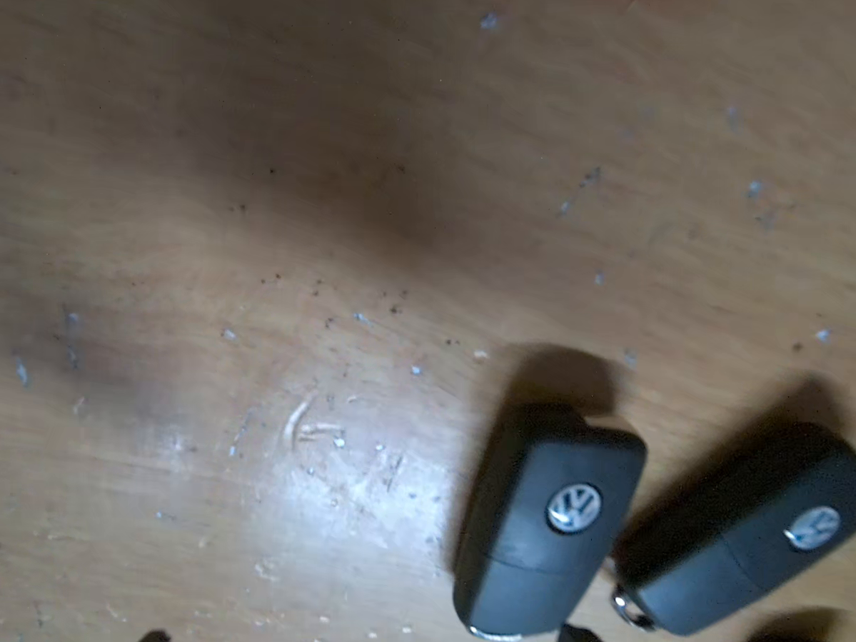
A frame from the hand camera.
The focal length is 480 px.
<question>Mirror the photo across its vertical centre line. From the black Volkswagen-badged car key located at (551, 518), which way is the similar key located at (747, 534) now, right or left?</question>
<answer>Left.</answer>
<question>From the camera, which is not to the right of the other, the similar key located at (747, 534) or the black Volkswagen-badged car key located at (551, 518)?</question>
<answer>The black Volkswagen-badged car key.</answer>
